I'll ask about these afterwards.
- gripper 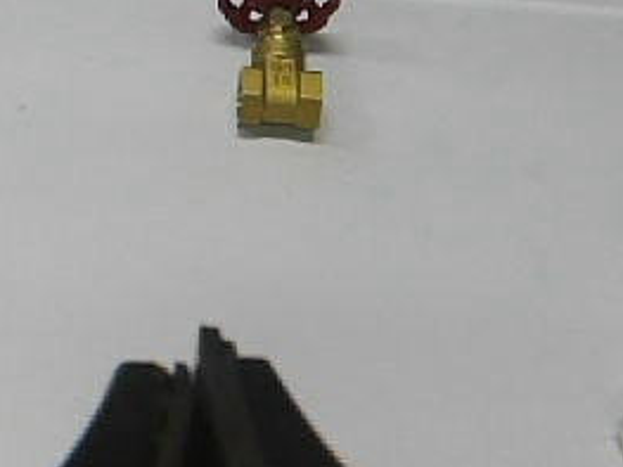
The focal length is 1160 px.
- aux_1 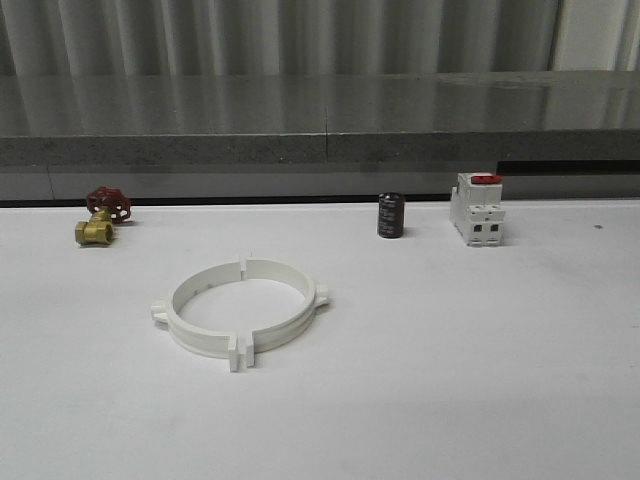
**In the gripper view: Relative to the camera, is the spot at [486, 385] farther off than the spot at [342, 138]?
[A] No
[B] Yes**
A

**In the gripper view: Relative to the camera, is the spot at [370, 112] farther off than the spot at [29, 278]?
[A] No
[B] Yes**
B

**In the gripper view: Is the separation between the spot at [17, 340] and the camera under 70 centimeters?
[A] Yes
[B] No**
A

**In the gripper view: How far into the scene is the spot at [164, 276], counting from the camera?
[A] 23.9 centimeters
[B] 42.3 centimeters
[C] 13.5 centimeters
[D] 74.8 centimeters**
B

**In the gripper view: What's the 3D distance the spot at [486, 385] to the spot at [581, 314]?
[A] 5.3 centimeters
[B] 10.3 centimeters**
A

